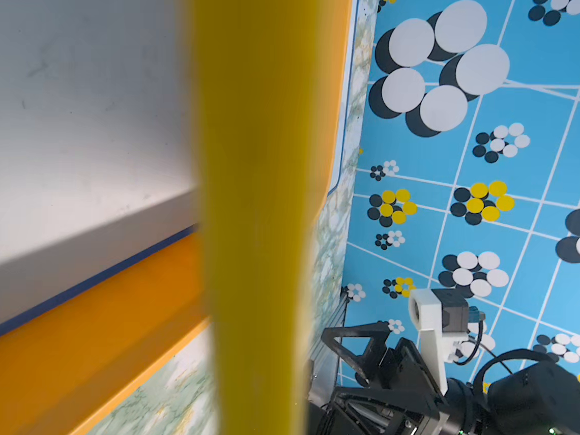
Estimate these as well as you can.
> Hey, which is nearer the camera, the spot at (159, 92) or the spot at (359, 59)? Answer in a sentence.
The spot at (159, 92) is nearer.
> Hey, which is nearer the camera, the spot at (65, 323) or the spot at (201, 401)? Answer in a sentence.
The spot at (65, 323) is nearer.
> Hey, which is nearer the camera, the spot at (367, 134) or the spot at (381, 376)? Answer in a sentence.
The spot at (381, 376) is nearer.
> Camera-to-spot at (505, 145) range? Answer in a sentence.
It's roughly 649 millimetres from the lens.
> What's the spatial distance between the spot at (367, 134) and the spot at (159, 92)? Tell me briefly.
Around 601 millimetres, point to point.
